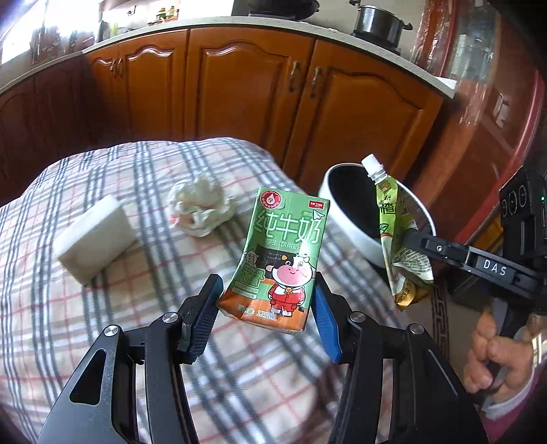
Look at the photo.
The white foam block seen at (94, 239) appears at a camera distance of 13.8 centimeters.
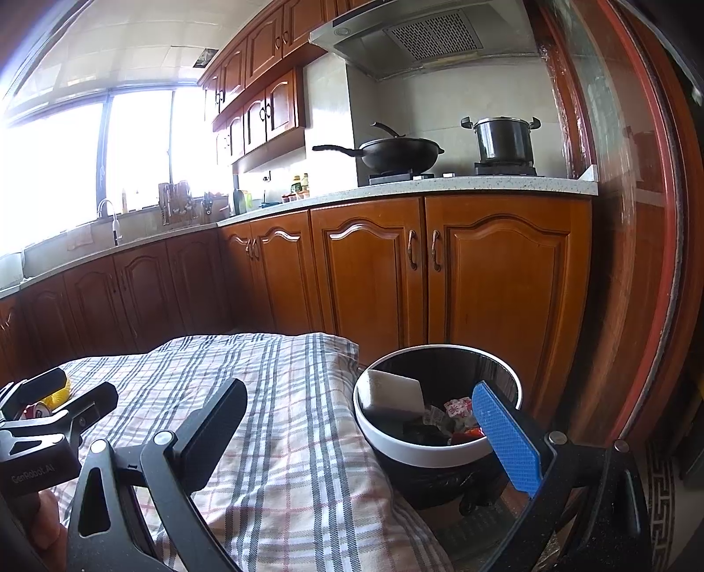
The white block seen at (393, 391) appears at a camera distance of 29.9 centimeters.
